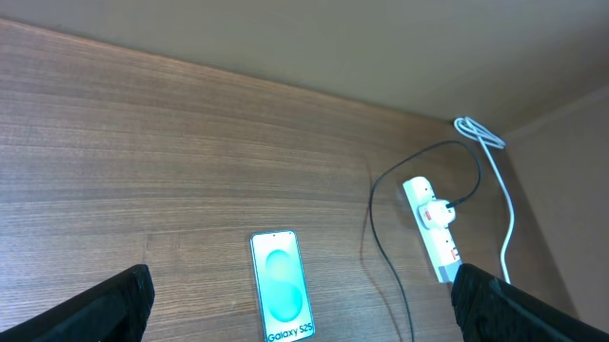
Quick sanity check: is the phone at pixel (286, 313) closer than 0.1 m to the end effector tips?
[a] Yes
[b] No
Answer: [b]
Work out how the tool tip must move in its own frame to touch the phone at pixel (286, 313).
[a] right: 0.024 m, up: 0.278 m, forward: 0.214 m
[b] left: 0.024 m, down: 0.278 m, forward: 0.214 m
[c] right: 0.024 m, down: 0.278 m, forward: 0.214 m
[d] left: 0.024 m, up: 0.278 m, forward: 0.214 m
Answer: [b]
